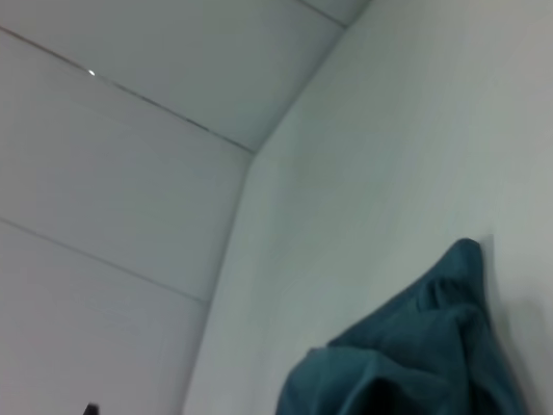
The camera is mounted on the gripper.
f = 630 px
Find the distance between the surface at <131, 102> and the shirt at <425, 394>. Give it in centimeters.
109.1

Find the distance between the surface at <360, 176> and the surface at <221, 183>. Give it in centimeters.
61.8

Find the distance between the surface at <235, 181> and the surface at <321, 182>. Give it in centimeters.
49.6

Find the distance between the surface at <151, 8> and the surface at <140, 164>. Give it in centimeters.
29.4

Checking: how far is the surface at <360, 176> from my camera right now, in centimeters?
73.0

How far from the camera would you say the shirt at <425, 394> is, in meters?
0.323

